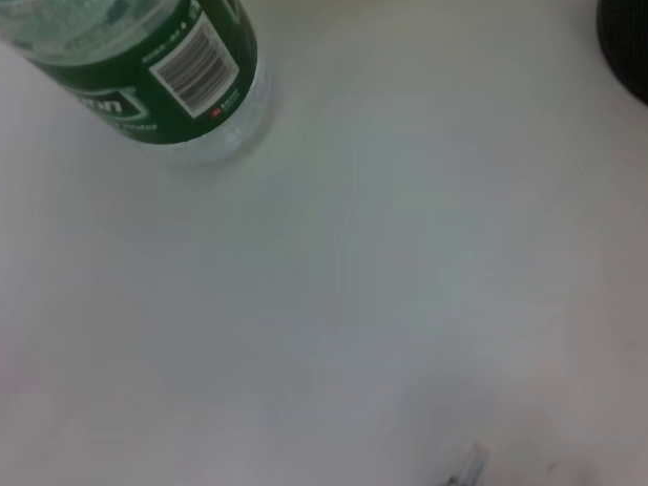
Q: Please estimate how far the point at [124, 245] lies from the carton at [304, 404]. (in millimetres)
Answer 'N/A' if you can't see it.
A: N/A
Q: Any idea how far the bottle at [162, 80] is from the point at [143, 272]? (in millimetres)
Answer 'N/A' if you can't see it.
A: It comes to 81 millimetres.
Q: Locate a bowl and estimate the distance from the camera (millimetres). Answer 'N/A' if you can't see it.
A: N/A
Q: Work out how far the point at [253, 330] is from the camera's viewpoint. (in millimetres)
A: 219 millimetres.
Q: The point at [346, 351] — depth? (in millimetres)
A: Close to 211 millimetres.
